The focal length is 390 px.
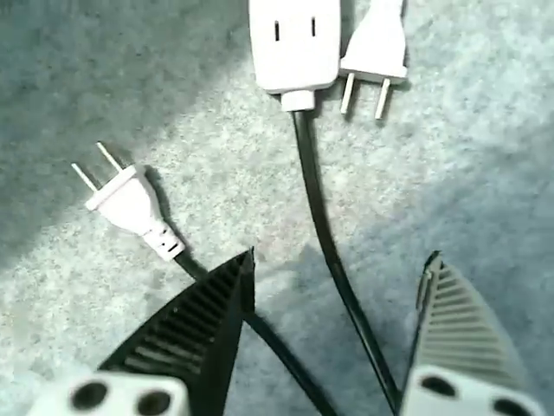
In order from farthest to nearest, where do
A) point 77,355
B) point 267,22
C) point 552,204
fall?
point 77,355
point 552,204
point 267,22

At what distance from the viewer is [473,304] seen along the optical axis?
0.330ft

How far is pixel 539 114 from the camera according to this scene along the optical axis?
143 millimetres

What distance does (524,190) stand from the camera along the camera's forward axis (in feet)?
0.483

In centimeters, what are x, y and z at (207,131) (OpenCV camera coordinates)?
(-2.7, -3.0, 15.2)

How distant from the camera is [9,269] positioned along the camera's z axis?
0.167m

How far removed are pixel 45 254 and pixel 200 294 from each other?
0.095m

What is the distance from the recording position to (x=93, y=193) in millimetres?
158

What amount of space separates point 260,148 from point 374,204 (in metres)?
0.049

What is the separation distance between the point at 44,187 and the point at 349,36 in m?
0.133

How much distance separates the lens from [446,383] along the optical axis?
0.075 meters

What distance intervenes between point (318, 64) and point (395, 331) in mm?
107

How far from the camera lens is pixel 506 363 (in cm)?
8.1

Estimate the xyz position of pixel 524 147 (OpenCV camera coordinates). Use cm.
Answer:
(9.1, -2.2, 14.5)

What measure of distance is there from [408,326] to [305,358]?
0.044 m

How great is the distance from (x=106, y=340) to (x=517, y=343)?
170mm

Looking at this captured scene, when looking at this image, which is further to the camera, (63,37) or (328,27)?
(63,37)

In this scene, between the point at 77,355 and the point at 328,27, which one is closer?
the point at 328,27

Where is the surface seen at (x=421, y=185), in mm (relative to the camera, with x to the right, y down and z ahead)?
(55, -9, 149)

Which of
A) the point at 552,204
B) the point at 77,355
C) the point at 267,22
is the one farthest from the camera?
the point at 77,355

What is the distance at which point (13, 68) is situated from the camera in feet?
0.503

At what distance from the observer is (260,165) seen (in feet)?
0.499

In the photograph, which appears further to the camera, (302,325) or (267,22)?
(302,325)
